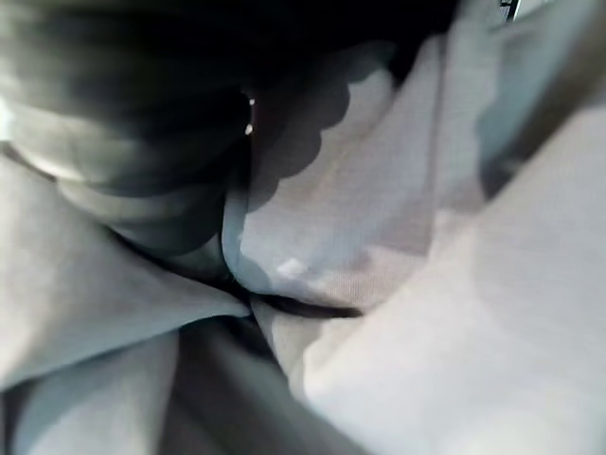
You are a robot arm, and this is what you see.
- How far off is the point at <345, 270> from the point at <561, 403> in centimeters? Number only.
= 4.2
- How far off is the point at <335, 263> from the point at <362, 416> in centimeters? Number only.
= 3.3
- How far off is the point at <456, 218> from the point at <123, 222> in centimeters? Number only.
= 7.4
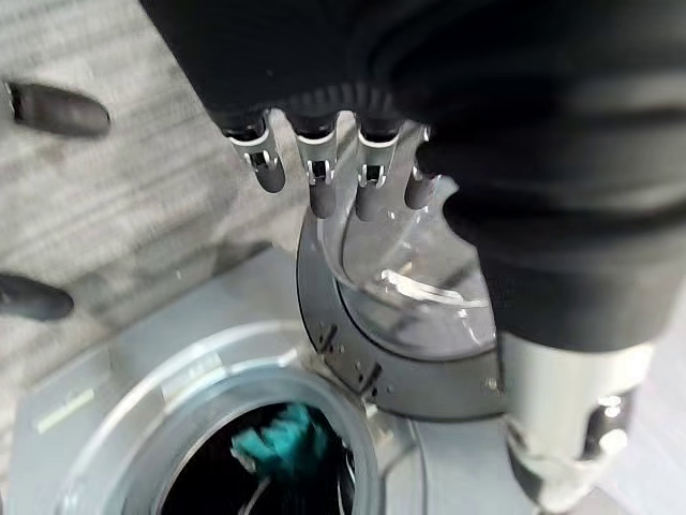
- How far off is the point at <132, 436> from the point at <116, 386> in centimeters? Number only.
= 9.0
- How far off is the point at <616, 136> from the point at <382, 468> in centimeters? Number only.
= 36.8
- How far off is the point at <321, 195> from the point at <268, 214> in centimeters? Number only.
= 53.3
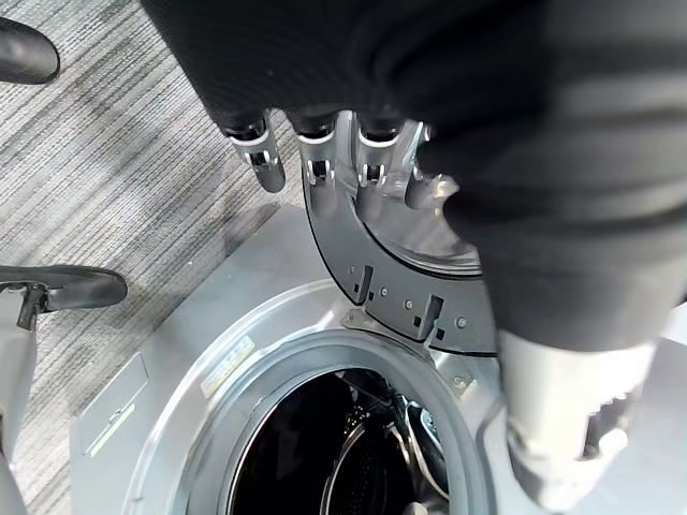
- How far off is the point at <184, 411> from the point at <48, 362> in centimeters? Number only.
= 26.5
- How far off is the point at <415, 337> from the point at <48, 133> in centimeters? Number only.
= 53.3
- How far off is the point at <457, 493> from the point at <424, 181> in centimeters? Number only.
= 22.4
